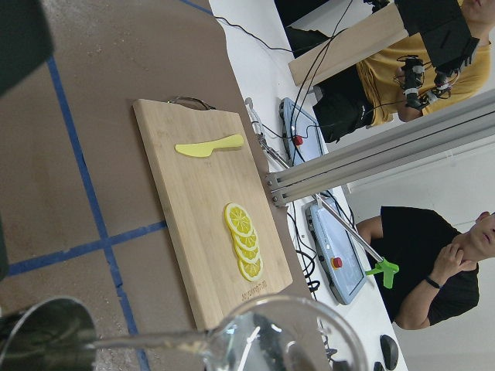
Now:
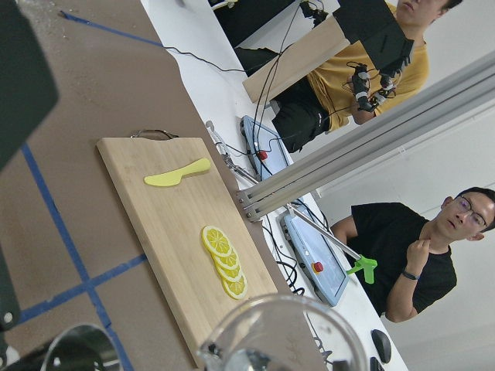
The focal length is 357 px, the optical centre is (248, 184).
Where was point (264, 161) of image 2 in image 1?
[298, 146]
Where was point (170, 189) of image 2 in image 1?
[199, 161]
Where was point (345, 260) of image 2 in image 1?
[366, 260]
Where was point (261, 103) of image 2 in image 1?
[304, 87]
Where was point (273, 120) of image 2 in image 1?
[314, 107]
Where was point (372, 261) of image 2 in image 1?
[394, 266]
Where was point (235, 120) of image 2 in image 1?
[275, 100]
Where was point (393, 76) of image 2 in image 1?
[449, 76]
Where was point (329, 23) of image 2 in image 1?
[389, 11]
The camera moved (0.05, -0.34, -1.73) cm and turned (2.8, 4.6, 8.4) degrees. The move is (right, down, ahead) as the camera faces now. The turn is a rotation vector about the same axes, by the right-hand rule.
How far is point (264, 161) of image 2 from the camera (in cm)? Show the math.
In image 1: (298, 146)
Lens distortion: small
With the camera's turn undone = (298, 146) rotated by (-2.8, -4.6, -8.4) degrees = (264, 159)
Disparity in y = 159 - 161 = -2 px, too small to triangulate
Depth by eye ~ 110.9 cm
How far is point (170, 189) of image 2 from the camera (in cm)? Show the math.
In image 1: (199, 161)
Lens distortion: small
With the camera's turn undone = (199, 161) rotated by (-2.8, -4.6, -8.4) degrees = (168, 188)
Disparity in x = 168 - 170 = -2 px, too small to triangulate
Depth by eye ~ 55.0 cm
